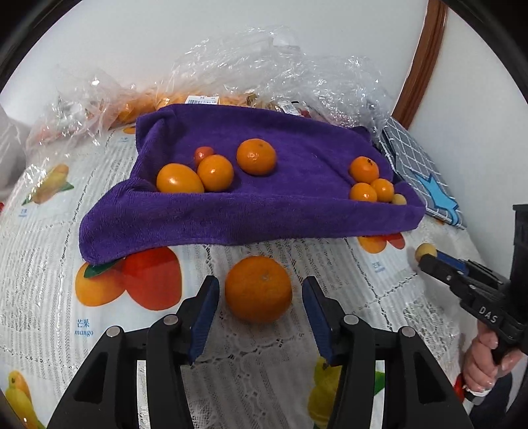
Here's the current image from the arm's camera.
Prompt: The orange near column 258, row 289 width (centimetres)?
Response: 3.8 centimetres

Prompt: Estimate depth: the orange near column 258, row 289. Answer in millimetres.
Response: 104 millimetres

